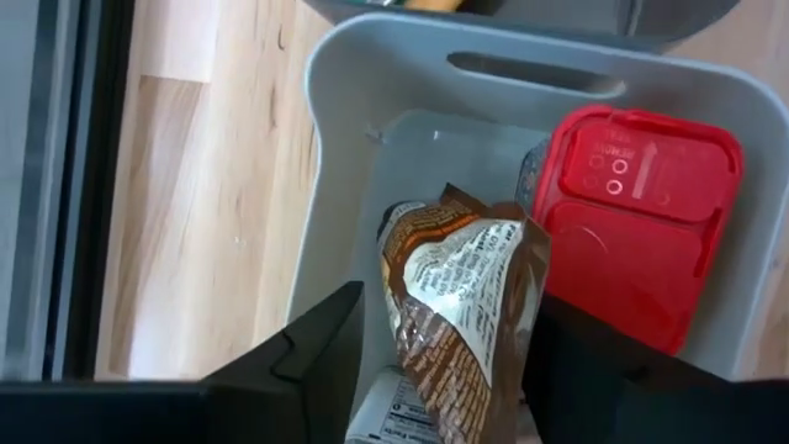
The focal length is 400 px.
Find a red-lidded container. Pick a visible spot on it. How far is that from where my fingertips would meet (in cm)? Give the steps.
Where the fingertips would meet: pixel (435, 295), depth: about 11.0 cm
Red-lidded container: pixel (635, 222), depth: about 10.4 cm
Ahead = object depth - fingertip depth = 10.4 - 11.0 = -0.6 cm
Right of the fingertips: about 5.2 cm
Down from the fingertips: about -2.0 cm
Straight-line distance = sqrt(ahead^2 + right^2 + down^2) = sqrt((-0.6)^2 + 5.2^2 + (-2.0)^2) = 5.6 cm
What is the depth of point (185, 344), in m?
0.224
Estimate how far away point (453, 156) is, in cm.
19.4
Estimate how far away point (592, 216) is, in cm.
10.6
